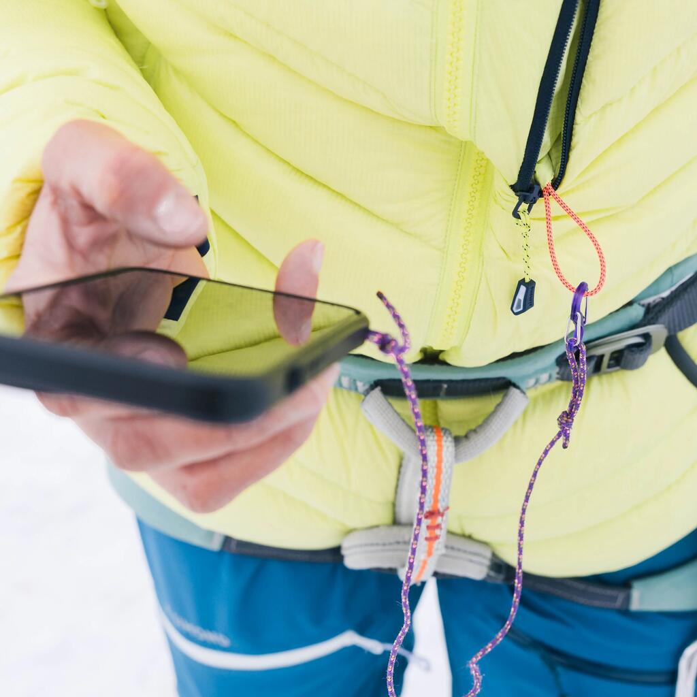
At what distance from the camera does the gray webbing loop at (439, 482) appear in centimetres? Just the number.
66.1
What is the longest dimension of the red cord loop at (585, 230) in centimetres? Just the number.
6.1
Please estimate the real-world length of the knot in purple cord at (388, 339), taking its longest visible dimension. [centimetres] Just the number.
3.0
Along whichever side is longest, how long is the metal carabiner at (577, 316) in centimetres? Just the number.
3.5
